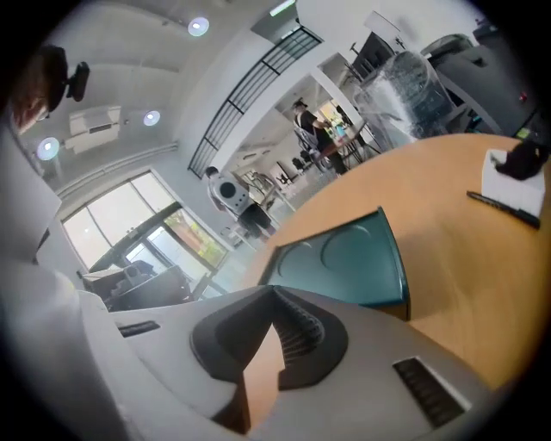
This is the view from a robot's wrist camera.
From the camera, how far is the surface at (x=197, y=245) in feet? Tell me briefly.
The camera is 16.0 ft from the surface at (x=197, y=245).

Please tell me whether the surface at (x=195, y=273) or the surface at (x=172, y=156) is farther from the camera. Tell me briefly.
I'd go with the surface at (x=172, y=156).

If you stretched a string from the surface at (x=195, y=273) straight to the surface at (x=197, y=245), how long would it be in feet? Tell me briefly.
About 3.8 ft, straight-line.

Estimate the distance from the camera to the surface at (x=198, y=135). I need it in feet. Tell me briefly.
Roughly 15.3 ft from the viewpoint.

